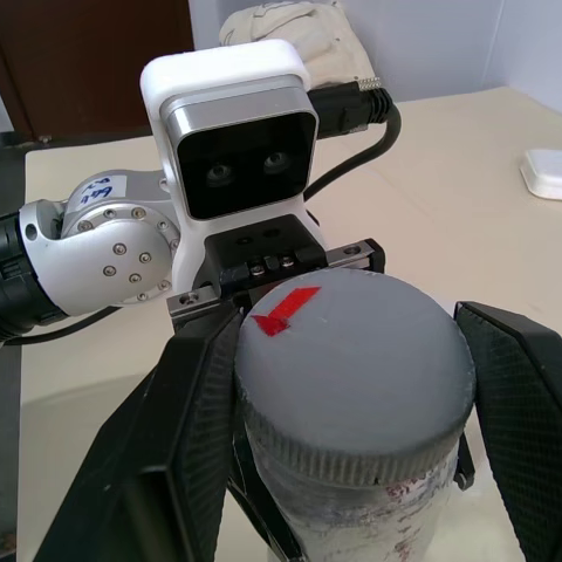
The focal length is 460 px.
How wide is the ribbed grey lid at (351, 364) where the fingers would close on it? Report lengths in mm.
46 millimetres, roughly.
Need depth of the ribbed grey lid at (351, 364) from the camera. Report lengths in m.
The camera is 0.090 metres from the ribbed grey lid at (351, 364).
